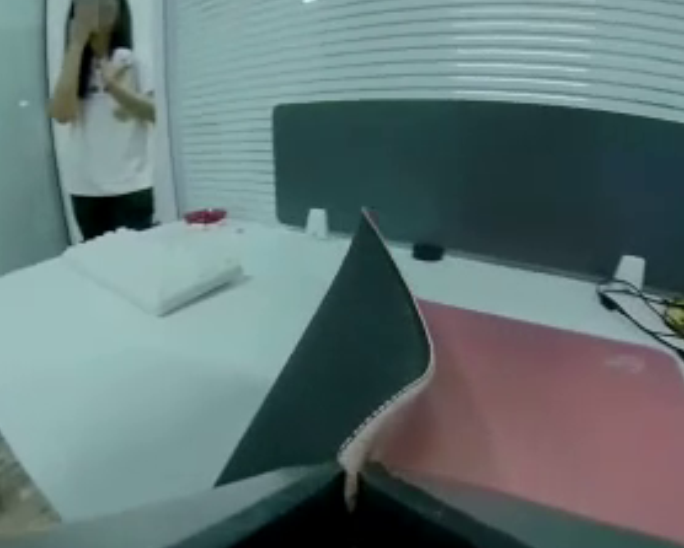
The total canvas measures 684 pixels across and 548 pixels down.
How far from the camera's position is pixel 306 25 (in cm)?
61.0

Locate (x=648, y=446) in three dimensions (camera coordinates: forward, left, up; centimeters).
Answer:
(20.4, -22.0, -12.5)

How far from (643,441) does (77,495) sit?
38.3cm

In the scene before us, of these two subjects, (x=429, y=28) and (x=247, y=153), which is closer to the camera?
(x=429, y=28)

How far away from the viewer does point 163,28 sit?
0.761 meters

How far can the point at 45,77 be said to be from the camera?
1.174 m

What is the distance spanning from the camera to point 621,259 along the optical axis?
0.445 metres

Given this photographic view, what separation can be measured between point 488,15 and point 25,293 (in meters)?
0.801

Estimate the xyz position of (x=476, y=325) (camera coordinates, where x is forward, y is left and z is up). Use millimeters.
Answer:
(379, -143, -55)

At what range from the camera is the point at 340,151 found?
0.619 m

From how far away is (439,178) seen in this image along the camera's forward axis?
0.549 metres

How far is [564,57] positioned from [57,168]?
1.758m

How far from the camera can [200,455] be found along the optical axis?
0.221m

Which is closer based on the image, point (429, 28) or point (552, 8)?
point (552, 8)

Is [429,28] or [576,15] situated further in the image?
[429,28]

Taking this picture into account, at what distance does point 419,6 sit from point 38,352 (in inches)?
27.27

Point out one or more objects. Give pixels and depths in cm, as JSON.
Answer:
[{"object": "mat", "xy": [594, 411], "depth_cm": 24.6}]

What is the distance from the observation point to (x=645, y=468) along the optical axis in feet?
0.617
